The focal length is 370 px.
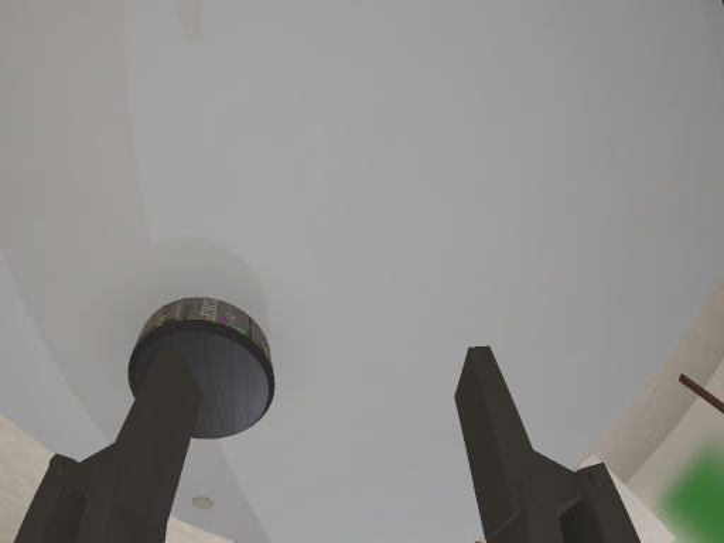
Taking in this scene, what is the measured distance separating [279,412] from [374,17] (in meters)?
0.26

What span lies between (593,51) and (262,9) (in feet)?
0.80

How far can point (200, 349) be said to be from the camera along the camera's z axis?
0.562 feet

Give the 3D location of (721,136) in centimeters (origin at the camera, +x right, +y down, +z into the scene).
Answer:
(50.7, -19.0, 31.4)

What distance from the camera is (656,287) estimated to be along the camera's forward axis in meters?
0.35

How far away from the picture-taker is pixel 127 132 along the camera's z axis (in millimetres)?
153

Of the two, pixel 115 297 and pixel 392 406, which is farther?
pixel 392 406

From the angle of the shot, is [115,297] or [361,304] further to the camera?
[361,304]

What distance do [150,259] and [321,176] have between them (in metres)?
0.11

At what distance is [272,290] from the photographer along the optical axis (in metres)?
0.21

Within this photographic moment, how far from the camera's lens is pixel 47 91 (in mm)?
127

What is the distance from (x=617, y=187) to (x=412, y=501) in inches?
14.71

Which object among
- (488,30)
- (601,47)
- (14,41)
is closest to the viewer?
(14,41)

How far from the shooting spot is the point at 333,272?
21.7 centimetres

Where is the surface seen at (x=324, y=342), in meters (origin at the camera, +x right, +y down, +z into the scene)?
(-0.024, 0.046, 0.233)

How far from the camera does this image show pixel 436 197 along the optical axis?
219mm

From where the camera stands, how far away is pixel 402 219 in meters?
0.22
